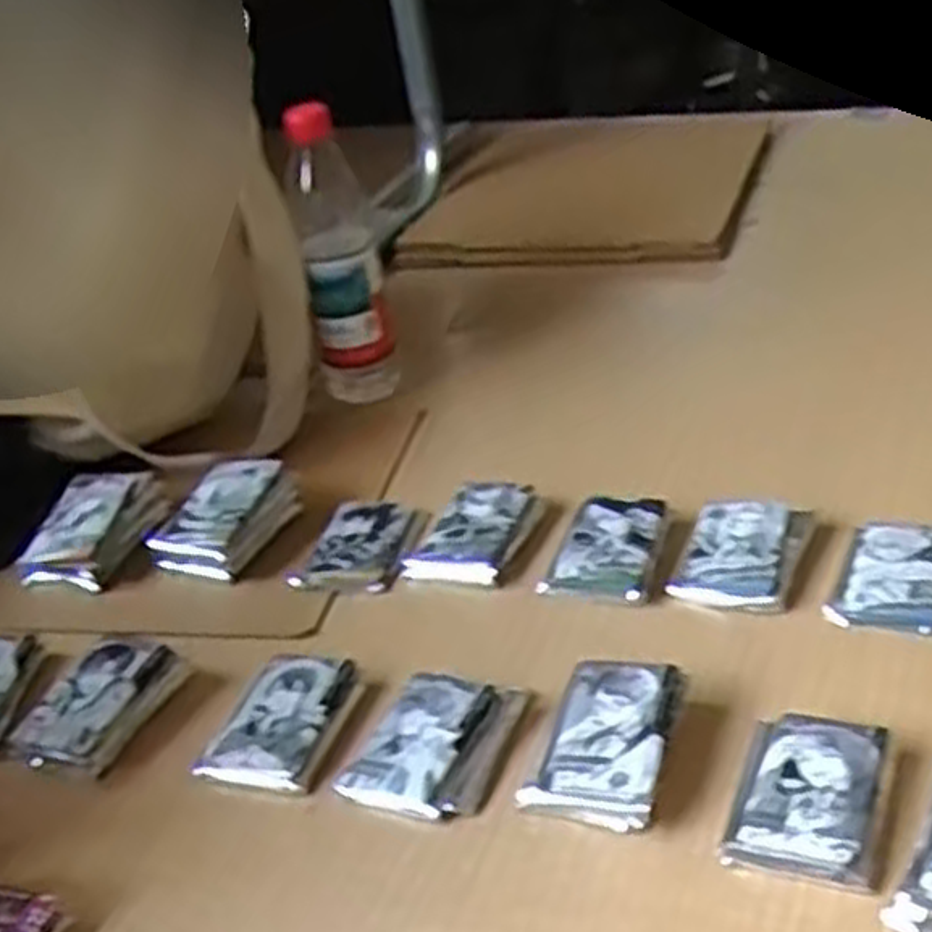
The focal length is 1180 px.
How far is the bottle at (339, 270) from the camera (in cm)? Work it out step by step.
Opposite edges: (309, 100), (370, 403)
True span ≈ 23.0 cm
Span in pixels = sqrt((370 - 309)^2 + (403 - 100)^2) = 309 px
Distance = focal length * true span / span in pixels = 1180 * 23.0 / 309 = 87.8 cm
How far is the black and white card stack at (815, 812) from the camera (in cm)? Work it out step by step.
Opposite edges: (825, 717), (794, 877)
True span ≈ 7.5 cm
Span in pixels = sqrt((825 - 794)^2 + (877 - 717)^2) = 163 px
Distance = focal length * true span / span in pixels = 1180 * 7.5 / 163 = 54.3 cm
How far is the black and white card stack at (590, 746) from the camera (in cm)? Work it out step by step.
Opposite edges: (621, 660), (578, 822)
True span ≈ 8.2 cm
Span in pixels = sqrt((621 - 578)^2 + (822 - 660)^2) = 168 px
Distance = focal length * true span / span in pixels = 1180 * 8.2 / 168 = 57.6 cm
